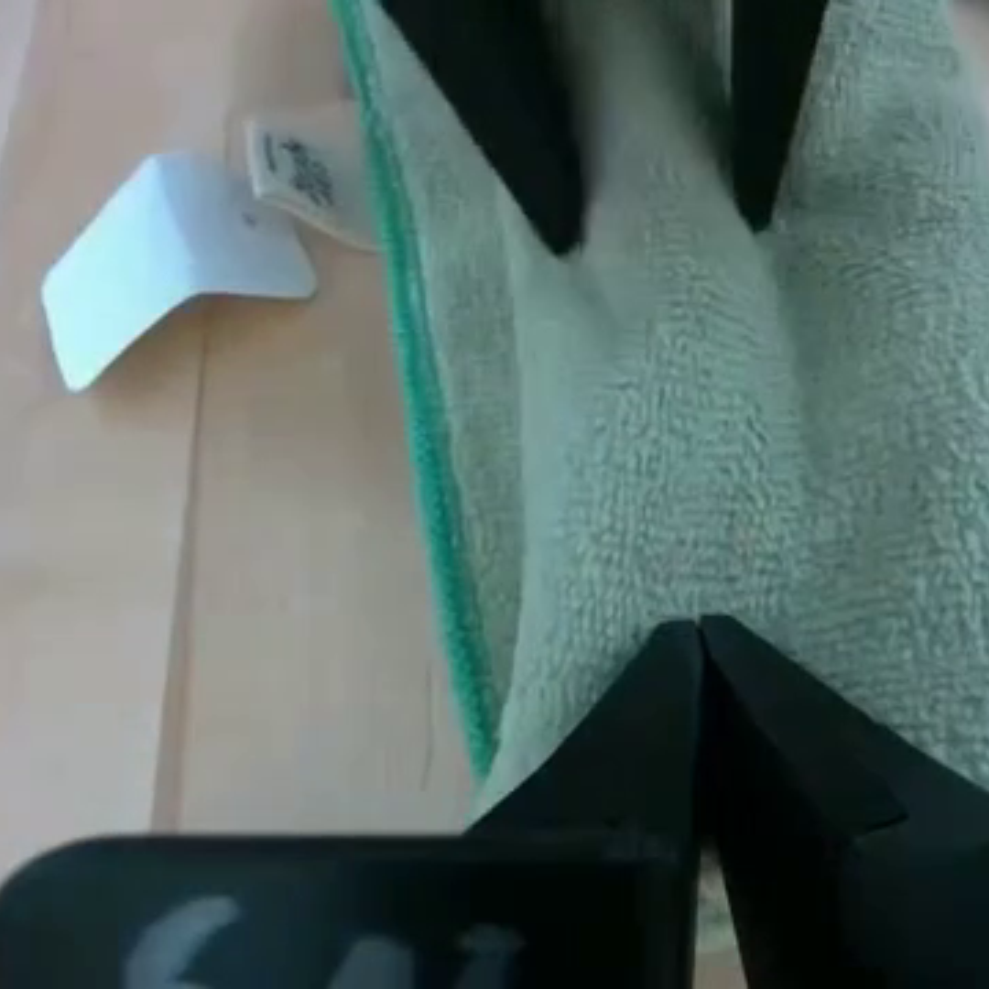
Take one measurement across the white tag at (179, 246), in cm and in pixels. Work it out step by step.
Real span ~ 4.1 cm
Edge pixels: (44, 301), (271, 210)
Span in the image = sqrt((271 - 44)**2 + (301 - 210)**2) = 245 px
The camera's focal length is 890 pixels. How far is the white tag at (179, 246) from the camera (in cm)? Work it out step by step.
Depth = focal length * real span / span in the image = 890 * 4.1 / 245 = 14.9 cm
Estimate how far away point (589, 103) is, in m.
0.135
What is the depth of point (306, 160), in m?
0.161
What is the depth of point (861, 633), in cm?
11.2
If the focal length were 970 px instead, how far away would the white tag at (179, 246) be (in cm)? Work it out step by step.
Depth = focal length * real span / span in the image = 970 * 4.1 / 245 = 16.2 cm
